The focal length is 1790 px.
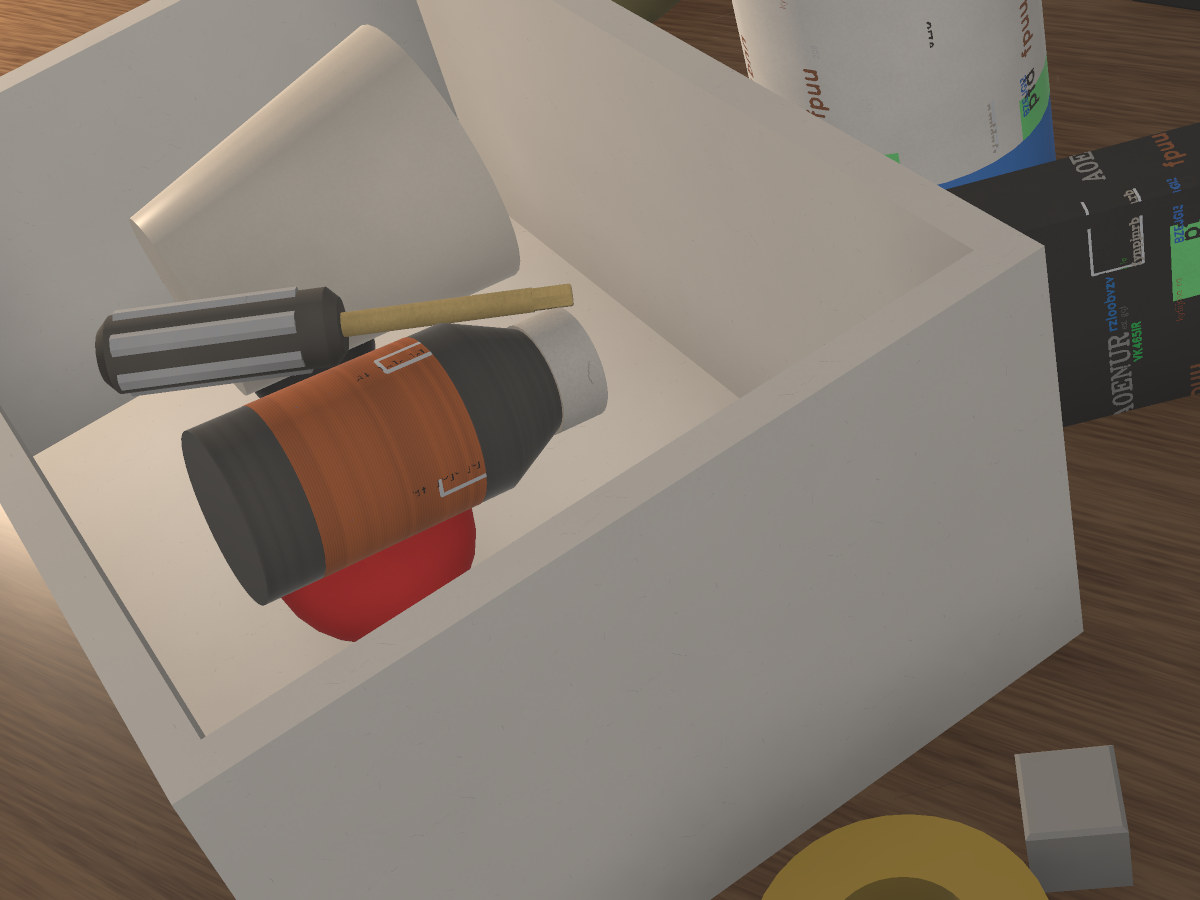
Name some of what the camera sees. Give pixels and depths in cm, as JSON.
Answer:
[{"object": "screwdriver", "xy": [271, 334], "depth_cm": 44.6}, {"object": "block", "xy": [1074, 819], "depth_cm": 37.7}]

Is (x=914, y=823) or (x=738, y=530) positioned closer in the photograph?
(x=738, y=530)

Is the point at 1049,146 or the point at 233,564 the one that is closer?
the point at 233,564

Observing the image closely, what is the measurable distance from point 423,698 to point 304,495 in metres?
0.092

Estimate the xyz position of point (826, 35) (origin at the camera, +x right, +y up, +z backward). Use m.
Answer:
(0.062, 0.114, -0.491)

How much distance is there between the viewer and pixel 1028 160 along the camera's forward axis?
530 mm

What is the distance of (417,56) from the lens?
599mm

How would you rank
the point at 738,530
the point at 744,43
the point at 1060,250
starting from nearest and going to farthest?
the point at 738,530, the point at 1060,250, the point at 744,43

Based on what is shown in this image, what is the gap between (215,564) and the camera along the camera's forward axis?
1.749 ft

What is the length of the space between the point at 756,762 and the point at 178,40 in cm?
30.0

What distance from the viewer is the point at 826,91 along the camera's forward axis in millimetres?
504

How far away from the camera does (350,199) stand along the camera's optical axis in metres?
0.484

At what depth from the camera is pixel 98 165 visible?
21.97 inches

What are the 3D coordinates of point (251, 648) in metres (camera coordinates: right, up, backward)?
(-0.098, -0.056, -0.503)

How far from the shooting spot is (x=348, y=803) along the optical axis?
33.3cm

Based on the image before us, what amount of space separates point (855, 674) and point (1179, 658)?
8.6 cm

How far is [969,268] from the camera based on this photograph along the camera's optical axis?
362mm

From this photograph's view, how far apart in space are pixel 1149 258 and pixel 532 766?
8.44 inches
